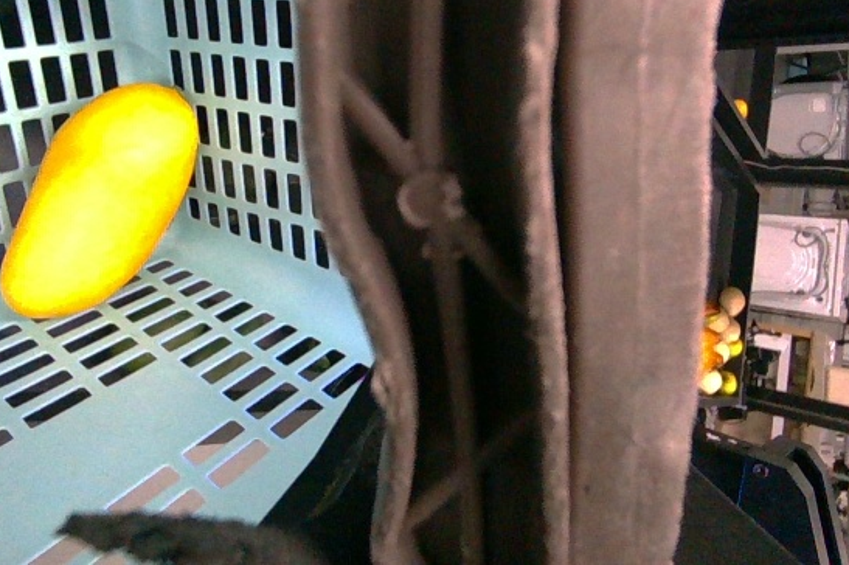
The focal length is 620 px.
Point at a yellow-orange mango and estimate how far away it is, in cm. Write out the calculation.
Position in the image: (98, 202)
Edge pixels: (58, 316), (151, 83)
Size in the image = sqrt((151 - 58)^2 + (316 - 83)^2) = 251 px
Real size: about 11.3 cm
Distance from the camera = focal length * real size / size in the image = 620 * 11.3 / 251 = 27.9 cm
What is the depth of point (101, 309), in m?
0.295
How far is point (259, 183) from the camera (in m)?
0.310
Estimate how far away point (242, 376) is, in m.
0.268
